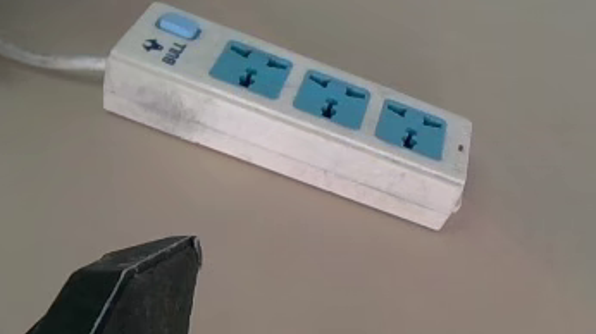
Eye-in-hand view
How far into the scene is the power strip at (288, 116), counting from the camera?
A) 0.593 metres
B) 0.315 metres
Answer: B
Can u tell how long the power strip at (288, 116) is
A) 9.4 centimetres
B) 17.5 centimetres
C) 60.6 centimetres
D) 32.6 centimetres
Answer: B
